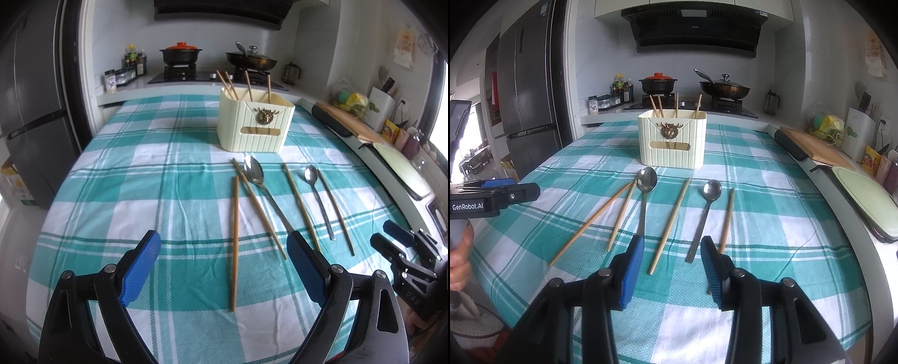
Which is the more faraway one, the red-lidded pot near <181, 53> or the large spoon near <253, 171>?
(1) the large spoon
(2) the red-lidded pot
(2)
Who's closer to the camera, the cream utensil holder near <253, 126> or the spot at pixel <302, 203>?
(1) the spot at pixel <302, 203>
(2) the cream utensil holder near <253, 126>
(1)
If I'm looking through this camera, how far away is the spot at pixel <101, 125>?
(1) 68 centimeters
(2) 98 centimeters
(3) 142 centimeters
(1)
Which is nearer to us in this shot, the pan near <252, 60> or the small spoon near <311, 174>?
(1) the small spoon
(2) the pan
(1)
